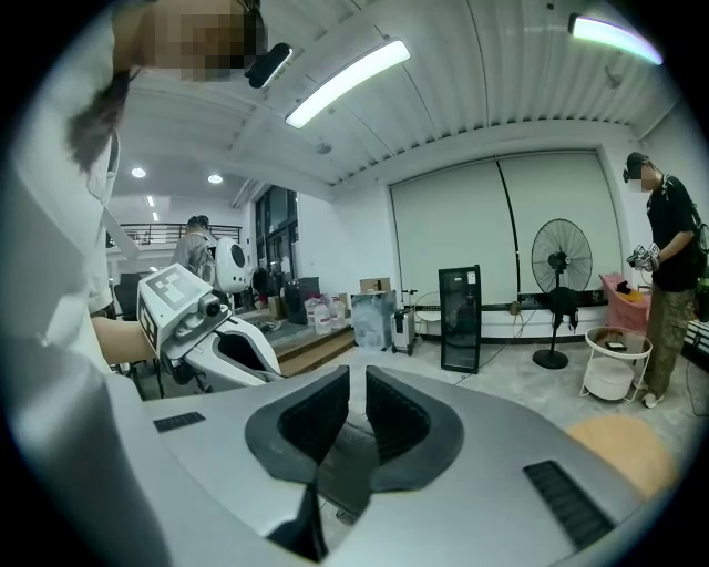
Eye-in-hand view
The estimated depth of pixel (321, 217) from the camera is 3.40 metres.
In camera coordinates, pixel (256, 368) has a depth of 0.18 metres.
Pixel (491, 239) has a depth from the camera of 1.91 metres.
Seen from the camera, pixel (376, 294) lies at a depth of 2.23 metres.
From where the picture was taken, pixel (320, 224) is about 3.45 metres away.
The estimated depth of pixel (246, 198) from the camera is 5.89 metres.
